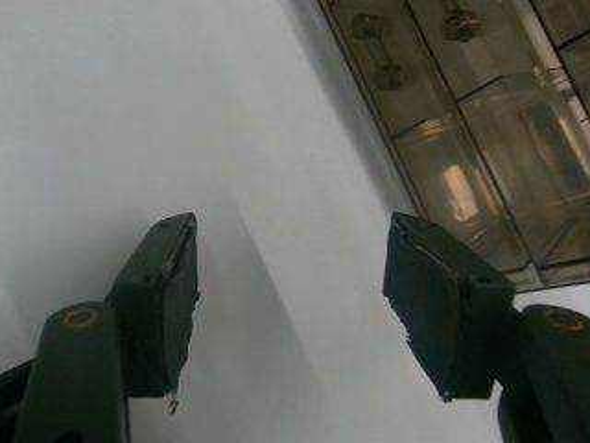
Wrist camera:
- Give a pixel on the box, and its distance along the optical axis in millimeters. If it isn't there, say "can't see it".
= column 513, row 119, 156 mm
